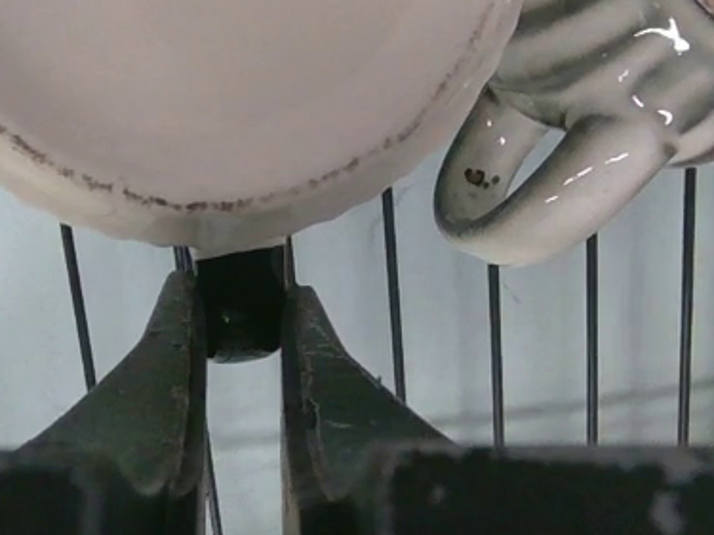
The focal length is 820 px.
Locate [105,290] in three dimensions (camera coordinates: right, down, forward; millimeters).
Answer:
(-70, 6, 221)

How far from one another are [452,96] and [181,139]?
37 millimetres

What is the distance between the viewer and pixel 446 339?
0.798 ft

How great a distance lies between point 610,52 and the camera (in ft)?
0.430

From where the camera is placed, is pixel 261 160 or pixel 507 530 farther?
pixel 261 160

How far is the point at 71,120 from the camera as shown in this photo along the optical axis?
0.103 meters

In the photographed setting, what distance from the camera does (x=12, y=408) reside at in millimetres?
226

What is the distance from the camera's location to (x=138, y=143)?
0.106 meters

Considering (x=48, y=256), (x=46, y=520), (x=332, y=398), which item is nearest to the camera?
(x=46, y=520)

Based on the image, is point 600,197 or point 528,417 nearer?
point 600,197

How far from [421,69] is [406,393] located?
14.9 centimetres

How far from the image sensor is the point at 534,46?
0.437 feet

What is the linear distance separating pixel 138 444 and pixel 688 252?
8.10 inches

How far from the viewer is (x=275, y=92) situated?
109 millimetres

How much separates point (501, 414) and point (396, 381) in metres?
0.034

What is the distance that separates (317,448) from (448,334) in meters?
0.168

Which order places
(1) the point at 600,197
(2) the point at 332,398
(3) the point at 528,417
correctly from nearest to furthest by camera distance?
1. (2) the point at 332,398
2. (1) the point at 600,197
3. (3) the point at 528,417

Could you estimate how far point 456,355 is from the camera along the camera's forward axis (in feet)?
0.804

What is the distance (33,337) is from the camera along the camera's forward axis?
221 mm

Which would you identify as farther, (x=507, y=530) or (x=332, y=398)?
(x=332, y=398)

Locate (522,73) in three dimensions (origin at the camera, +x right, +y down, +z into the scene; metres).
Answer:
(0.027, -0.033, 0.138)

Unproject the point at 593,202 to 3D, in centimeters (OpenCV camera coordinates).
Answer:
(4.0, -1.2, 14.7)

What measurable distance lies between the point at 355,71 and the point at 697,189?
0.538 feet
